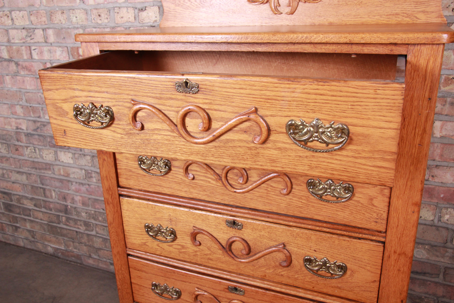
[request] What's the camera depth reading for the drawer front seen at (228, 121)? No need to be exact.
[reply] 1.05 m
[request] Figure out the length of the drawer front seen at (228, 121). No need to be exact.
[reply] 0.78 m
[request] Tell me how long the carved scroll ornament seen at (203, 125) is, end to end. No need to be exact.
[reply] 0.32 m
[request] how far away is the brick seen at (61, 35) from the camera in this shot
No need to be exact.
[reply] 2.03 m
